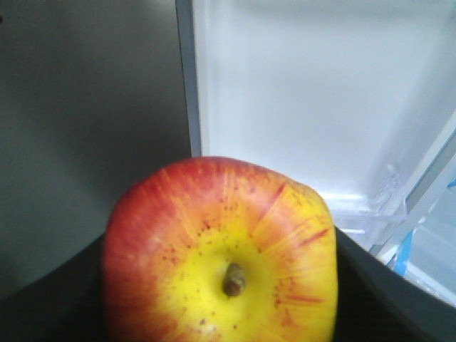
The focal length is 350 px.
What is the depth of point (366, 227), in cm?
55.8
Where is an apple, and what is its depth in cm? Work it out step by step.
Location: (221, 249)
Edges: (103, 249), (335, 249)
Size in the image = 335 - 103 = 232 px
Real size ≈ 5.6 cm
Distance = focal length · real size / size in the image = 350 · 5.6 / 232 = 8.4 cm
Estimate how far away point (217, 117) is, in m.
0.446
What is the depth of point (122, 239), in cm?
8.2
